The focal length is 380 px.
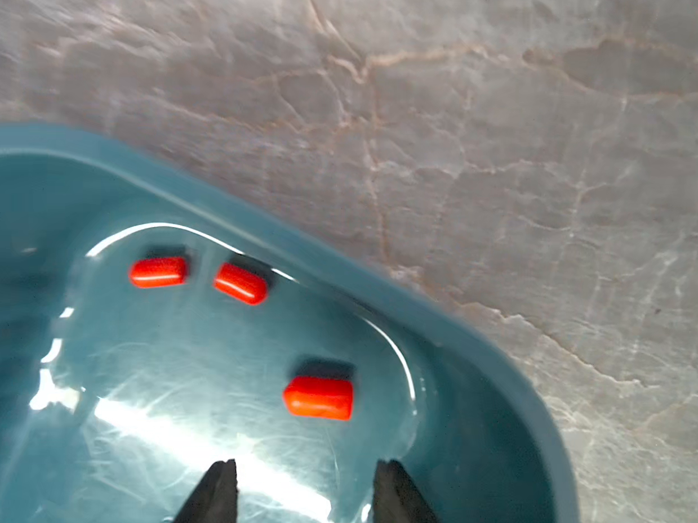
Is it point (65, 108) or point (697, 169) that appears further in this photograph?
point (697, 169)

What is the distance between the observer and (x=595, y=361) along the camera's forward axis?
0.490 ft

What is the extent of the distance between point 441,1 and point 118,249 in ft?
0.45

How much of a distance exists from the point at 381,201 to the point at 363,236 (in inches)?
0.51

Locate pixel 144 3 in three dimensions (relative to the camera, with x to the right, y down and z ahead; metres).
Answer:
(-0.070, -0.081, 0.122)

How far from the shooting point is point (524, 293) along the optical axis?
14.4 centimetres

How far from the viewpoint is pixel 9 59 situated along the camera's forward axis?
119 millimetres

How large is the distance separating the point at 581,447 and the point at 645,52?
0.13 metres

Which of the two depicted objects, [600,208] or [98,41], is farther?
[600,208]

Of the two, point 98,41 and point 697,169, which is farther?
point 697,169

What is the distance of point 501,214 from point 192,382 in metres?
0.12

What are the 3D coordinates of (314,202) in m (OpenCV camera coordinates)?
(-0.013, -0.019, 0.134)

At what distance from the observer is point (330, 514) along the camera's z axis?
0.14 meters

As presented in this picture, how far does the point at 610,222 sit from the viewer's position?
0.14 metres

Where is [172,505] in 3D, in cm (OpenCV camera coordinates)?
(-6.9, 8.8, 13.7)

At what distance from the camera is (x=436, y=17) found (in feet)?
0.43

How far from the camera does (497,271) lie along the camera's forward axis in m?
0.14

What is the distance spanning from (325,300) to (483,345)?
0.07 metres

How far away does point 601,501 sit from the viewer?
15.5cm

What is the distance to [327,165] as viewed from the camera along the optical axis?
0.437ft

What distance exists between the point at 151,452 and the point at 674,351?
0.641 feet
